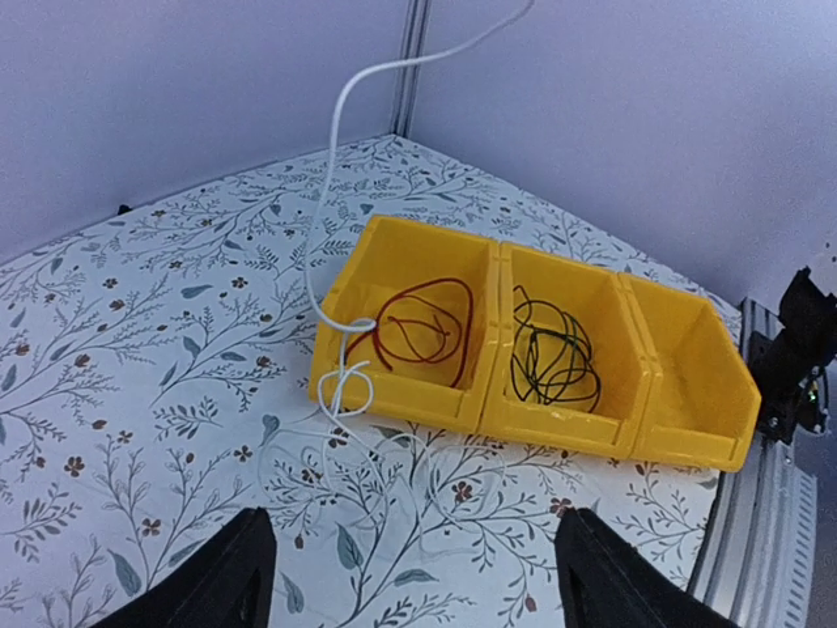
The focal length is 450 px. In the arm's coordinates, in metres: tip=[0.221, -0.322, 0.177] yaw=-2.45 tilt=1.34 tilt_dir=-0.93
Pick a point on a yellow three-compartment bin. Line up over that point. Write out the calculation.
Yellow three-compartment bin: pixel (678, 404)
Spot straight below the gripper: below the picture
Gap right in the picture ≈ 0.291 m
Gap up in the picture ≈ 0.193 m
Picture right, in the arm's axes = (cos(yaw), sin(yaw)) = (cos(-2.45), sin(-2.45)) = (-0.770, -0.638)
Picture up, in the arm's axes = (-sin(yaw), cos(yaw)) = (0.638, -0.770)
Move = gap right × picture right + gap up × picture up = 0.291 × (-0.770, -0.638) + 0.193 × (0.638, -0.770) = (-0.101, -0.334) m
Goal = tip + move = (0.221, -0.322) + (-0.101, -0.334) = (0.120, -0.656) m
Length of the move = √((-0.101)² + (-0.334)²) = 0.349 m
Lined up already (within 0.02 m)? 0.349 ≥ 0.02, so no
